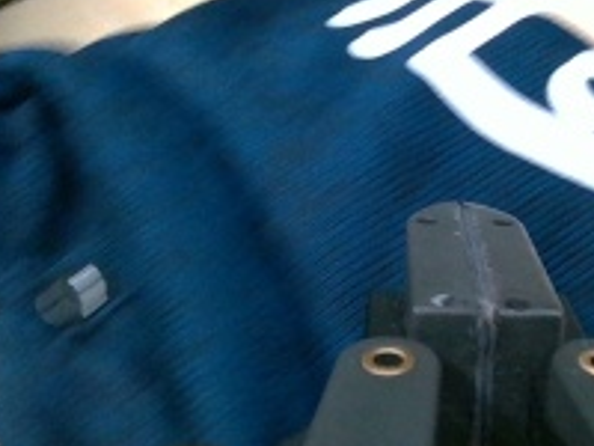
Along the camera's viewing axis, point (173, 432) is 0.130m out.
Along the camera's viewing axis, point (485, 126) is 0.159m out.
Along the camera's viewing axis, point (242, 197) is 0.166m out.
